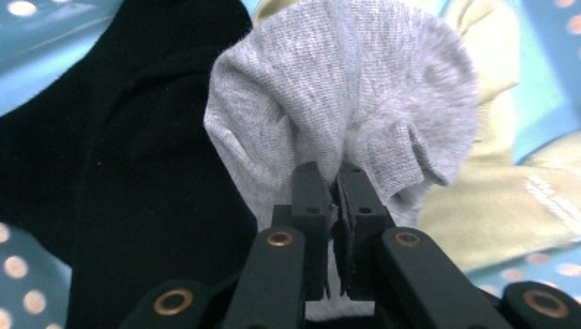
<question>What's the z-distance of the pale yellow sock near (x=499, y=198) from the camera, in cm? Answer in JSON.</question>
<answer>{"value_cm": 15.0}</answer>
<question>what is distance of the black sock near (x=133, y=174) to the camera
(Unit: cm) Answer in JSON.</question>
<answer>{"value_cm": 13.3}</answer>
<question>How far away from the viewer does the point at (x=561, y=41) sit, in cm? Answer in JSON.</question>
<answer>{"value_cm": 16.4}</answer>
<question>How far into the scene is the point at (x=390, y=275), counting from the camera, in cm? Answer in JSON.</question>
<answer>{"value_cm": 6.6}</answer>
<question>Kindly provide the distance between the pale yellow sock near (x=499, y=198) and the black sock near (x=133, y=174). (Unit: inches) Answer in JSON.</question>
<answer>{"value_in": 6.6}</answer>
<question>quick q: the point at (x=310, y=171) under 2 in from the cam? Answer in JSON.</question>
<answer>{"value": false}</answer>
